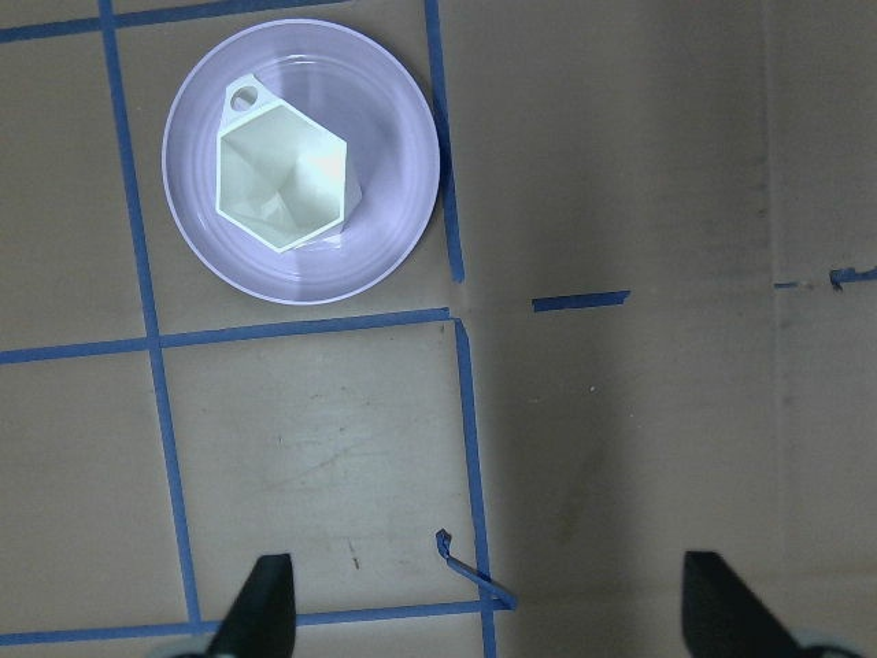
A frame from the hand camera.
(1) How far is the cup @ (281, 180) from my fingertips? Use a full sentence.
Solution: The cup @ (281, 180) lies roughly 0.371 m from the fingertips.
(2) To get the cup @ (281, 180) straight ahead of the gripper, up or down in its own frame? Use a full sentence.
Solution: In the tool frame, pointing straight at the cup @ (281, 180) requires the gripper to move up.
